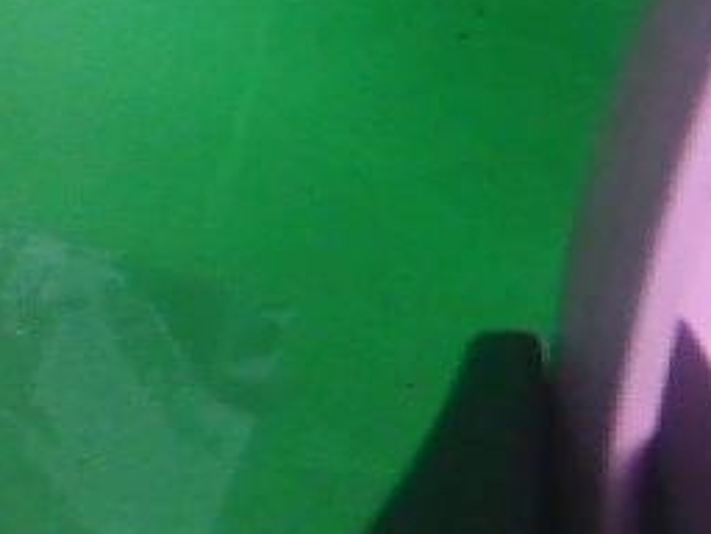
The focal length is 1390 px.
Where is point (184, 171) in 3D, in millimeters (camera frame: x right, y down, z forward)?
(-27, -15, 225)

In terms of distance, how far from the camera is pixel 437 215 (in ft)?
0.813

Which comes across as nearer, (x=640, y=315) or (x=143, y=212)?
(x=640, y=315)

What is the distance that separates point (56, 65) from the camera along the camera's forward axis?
0.688ft

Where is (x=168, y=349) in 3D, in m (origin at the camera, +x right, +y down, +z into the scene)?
(-0.030, 0.013, 0.239)

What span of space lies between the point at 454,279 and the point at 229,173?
5.0 centimetres

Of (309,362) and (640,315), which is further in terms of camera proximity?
(309,362)

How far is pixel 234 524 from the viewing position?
26.0 centimetres

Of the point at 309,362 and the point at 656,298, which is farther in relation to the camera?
the point at 309,362

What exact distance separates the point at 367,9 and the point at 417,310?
0.059 meters

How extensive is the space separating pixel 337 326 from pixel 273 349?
0.012m

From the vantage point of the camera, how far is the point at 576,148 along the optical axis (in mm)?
253

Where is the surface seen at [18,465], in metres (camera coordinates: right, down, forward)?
(-0.052, 0.030, 0.238)

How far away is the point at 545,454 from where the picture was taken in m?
0.100

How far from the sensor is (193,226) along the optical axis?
23.0 centimetres

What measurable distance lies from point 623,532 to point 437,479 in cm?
1.2

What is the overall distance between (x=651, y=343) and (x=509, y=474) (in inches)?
0.49

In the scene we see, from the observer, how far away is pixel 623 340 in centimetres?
9.4

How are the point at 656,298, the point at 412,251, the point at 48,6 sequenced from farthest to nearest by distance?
the point at 412,251 → the point at 48,6 → the point at 656,298

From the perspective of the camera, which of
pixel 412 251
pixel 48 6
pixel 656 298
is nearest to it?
pixel 656 298

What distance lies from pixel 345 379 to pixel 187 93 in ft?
0.210

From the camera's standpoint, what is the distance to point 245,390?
24.8 centimetres

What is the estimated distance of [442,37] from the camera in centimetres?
23.2
